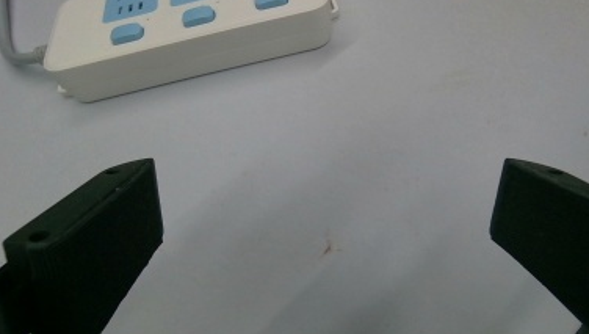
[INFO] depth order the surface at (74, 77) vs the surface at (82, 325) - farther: the surface at (74, 77)
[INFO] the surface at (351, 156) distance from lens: 167 mm
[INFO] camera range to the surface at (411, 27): 205 mm
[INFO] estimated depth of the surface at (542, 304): 125 mm
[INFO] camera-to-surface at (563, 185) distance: 72 mm
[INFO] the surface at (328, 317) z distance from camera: 133 mm
